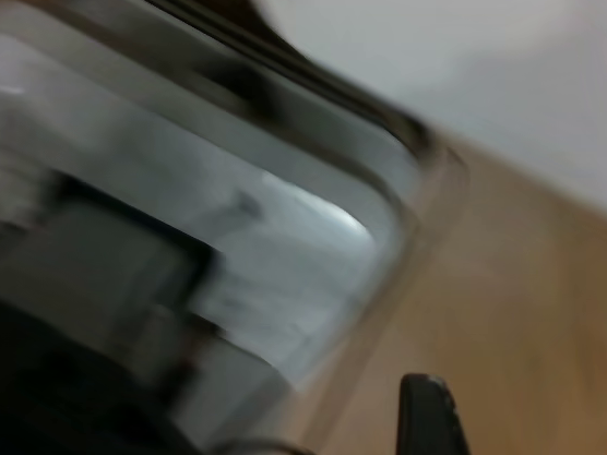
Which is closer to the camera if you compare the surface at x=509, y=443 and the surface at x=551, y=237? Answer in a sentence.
Of the two, the surface at x=509, y=443 and the surface at x=551, y=237, the one nearest the camera is the surface at x=551, y=237.
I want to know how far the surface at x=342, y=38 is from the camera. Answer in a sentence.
Looking through the camera, the surface at x=342, y=38 is about 31.1 centimeters away.
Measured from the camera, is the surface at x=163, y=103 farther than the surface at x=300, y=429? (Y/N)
N
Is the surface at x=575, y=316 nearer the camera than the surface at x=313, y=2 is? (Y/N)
N
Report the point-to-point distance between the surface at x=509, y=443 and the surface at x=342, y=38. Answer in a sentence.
The surface at x=509, y=443 and the surface at x=342, y=38 are 26.3 centimeters apart.
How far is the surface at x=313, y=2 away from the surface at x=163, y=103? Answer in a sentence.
The actual distance between the surface at x=313, y=2 and the surface at x=163, y=103 is close to 9.4 centimeters.
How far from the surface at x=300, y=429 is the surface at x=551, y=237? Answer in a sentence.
The straight-line distance between the surface at x=551, y=237 and the surface at x=300, y=429 is 20.5 centimeters.
